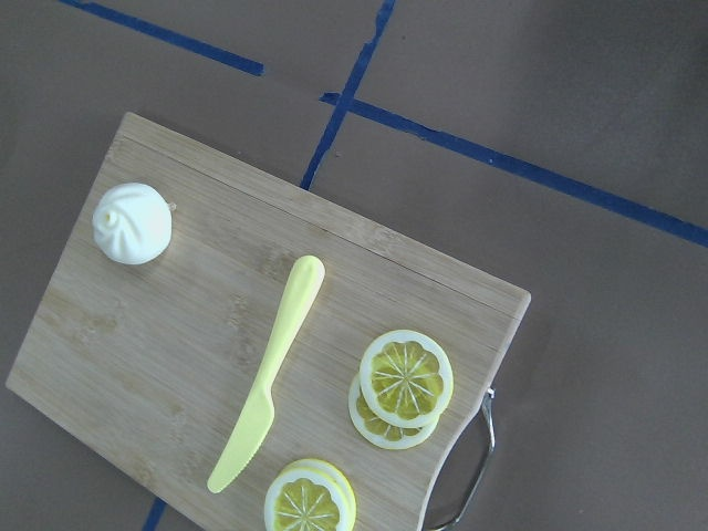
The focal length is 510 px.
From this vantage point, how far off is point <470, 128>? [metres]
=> 0.344 m
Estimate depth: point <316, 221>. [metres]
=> 0.350 m
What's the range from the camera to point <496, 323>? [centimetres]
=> 31.3 cm
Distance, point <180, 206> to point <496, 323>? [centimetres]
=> 23.8 cm
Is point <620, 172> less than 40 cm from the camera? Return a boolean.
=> True
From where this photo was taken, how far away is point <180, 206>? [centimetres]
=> 37.8 cm
